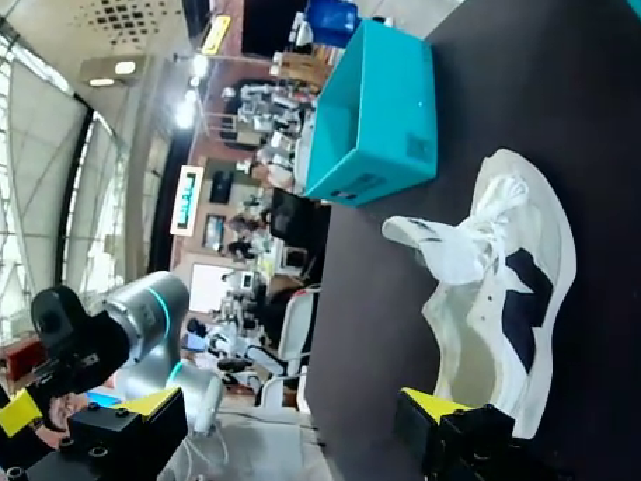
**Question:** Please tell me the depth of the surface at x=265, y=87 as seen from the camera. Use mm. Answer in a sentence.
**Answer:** Along the camera's viewing axis, the surface at x=265, y=87 is 3866 millimetres out.

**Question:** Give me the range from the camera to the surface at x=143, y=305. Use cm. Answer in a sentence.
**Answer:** Measured from the camera, the surface at x=143, y=305 is 32.1 centimetres away.

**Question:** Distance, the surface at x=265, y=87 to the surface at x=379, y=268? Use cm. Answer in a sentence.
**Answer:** The direct distance between the surface at x=265, y=87 and the surface at x=379, y=268 works out to 409.4 centimetres.

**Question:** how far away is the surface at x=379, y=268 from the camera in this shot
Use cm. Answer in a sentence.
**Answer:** The surface at x=379, y=268 sits 60.1 centimetres from the camera.

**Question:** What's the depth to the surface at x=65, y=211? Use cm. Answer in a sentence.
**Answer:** In this image, the depth of the surface at x=65, y=211 is roughly 452.3 centimetres.

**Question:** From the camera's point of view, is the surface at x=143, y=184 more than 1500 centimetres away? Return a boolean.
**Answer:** False

